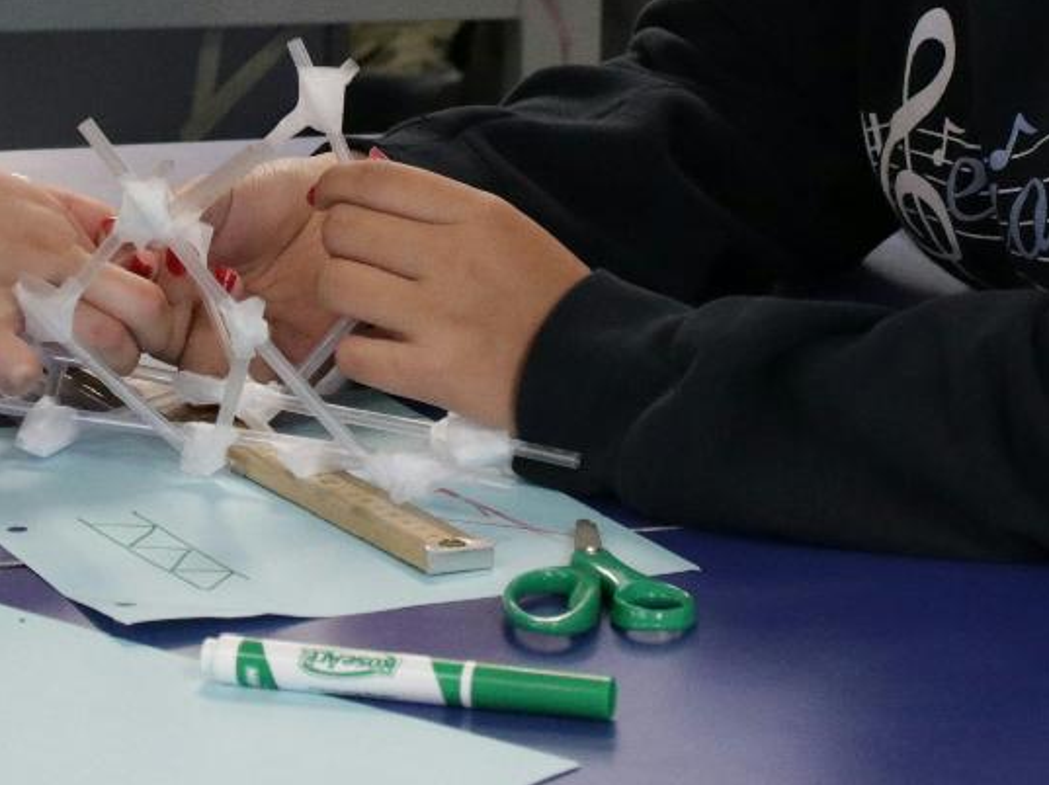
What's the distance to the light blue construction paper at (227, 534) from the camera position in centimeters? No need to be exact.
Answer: Roughly 177 cm.
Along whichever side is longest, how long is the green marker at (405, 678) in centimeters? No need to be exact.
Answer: Roughly 14 cm.
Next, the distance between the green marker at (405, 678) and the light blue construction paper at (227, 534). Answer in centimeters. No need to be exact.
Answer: Roughly 16 cm.
